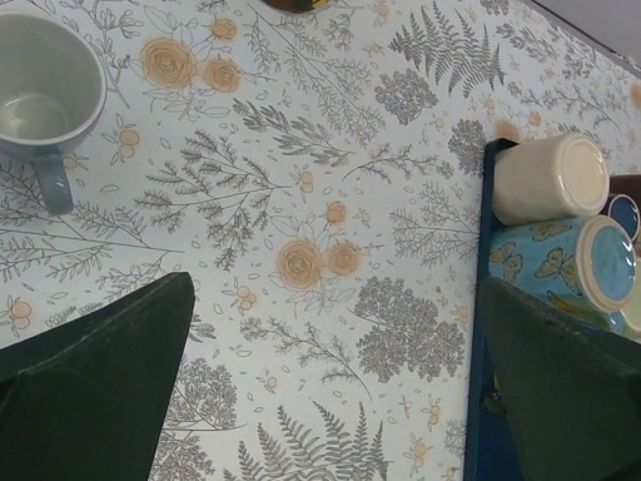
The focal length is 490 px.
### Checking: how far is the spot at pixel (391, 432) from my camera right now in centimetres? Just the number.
42.1

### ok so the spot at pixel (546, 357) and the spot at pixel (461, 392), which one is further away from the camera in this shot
spot at pixel (461, 392)

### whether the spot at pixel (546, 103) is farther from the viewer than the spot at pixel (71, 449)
Yes

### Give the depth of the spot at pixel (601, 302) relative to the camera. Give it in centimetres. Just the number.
39.5

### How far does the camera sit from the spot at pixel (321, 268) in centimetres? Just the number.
40.5

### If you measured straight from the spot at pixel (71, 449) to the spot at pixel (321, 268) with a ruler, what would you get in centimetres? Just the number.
32.2

